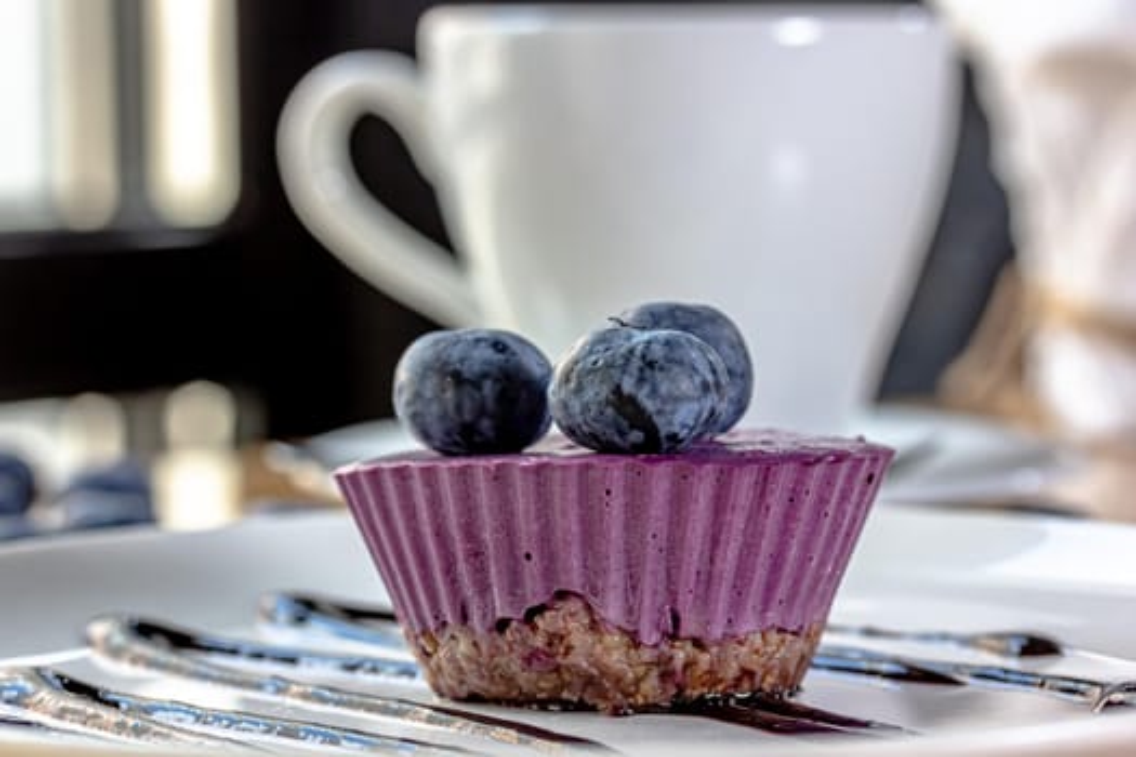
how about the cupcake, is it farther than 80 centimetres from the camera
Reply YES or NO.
NO.
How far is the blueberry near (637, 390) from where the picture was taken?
36 centimetres.
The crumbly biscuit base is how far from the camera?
37 centimetres.
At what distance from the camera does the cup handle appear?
63 centimetres.
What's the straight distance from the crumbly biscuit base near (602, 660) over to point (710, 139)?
20 centimetres.
